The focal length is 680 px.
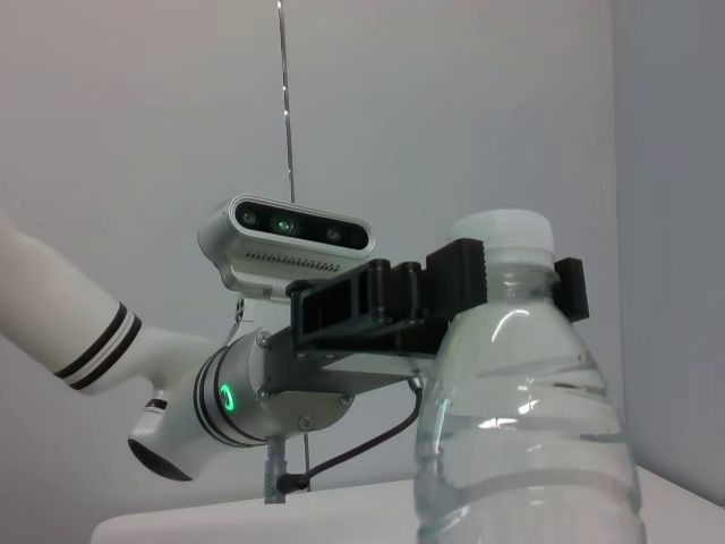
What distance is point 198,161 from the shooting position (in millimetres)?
735

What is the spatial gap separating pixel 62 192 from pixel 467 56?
0.46 meters

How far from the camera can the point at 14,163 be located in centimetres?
70.0

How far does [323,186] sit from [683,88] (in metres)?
0.38

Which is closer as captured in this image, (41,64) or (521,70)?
(41,64)

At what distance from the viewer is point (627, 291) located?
829 mm

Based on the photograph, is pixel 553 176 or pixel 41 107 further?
pixel 553 176

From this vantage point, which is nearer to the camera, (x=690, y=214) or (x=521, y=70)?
(x=690, y=214)

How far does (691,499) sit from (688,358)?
0.14 m

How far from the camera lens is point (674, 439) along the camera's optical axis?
0.77m

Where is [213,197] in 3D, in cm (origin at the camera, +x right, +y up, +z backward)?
(-16.9, 8.2, -74.0)

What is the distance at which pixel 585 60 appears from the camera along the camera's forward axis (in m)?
0.81

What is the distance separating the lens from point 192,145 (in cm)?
73.2

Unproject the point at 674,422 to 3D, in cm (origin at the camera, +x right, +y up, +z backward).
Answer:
(33.6, -16.4, -76.4)

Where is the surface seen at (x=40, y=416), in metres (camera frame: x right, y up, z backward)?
(-0.343, -0.148, -0.720)

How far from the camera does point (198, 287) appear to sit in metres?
0.74

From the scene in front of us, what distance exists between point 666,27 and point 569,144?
0.525 ft

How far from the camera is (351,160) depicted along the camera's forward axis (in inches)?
30.09

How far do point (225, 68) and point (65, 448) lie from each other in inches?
17.11

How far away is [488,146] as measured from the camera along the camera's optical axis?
0.79m

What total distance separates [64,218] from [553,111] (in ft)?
1.81
